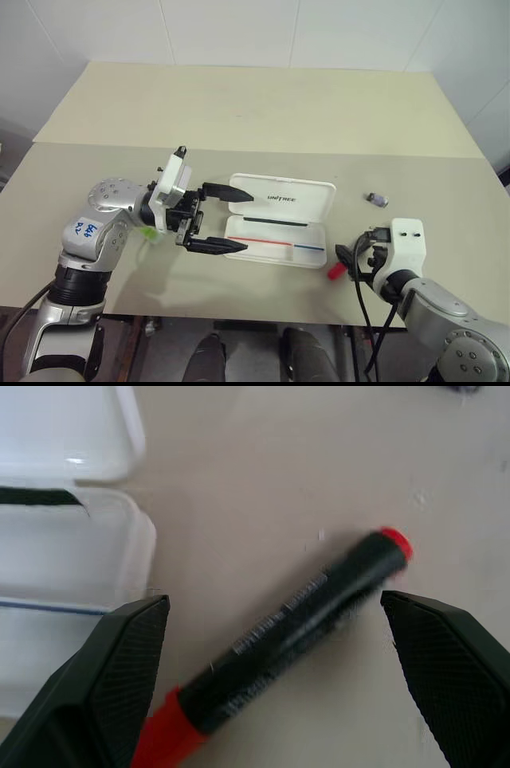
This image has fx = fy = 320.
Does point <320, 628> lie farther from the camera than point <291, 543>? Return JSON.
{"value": false}

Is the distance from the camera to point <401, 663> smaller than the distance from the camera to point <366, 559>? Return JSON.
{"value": true}

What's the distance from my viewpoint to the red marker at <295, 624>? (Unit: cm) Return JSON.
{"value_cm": 11.2}

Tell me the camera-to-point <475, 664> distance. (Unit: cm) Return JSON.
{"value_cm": 6.1}

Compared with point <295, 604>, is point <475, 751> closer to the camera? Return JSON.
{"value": true}

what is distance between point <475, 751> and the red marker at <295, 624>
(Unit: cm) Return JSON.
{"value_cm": 6.1}

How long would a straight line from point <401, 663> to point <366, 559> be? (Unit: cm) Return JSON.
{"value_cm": 4.3}

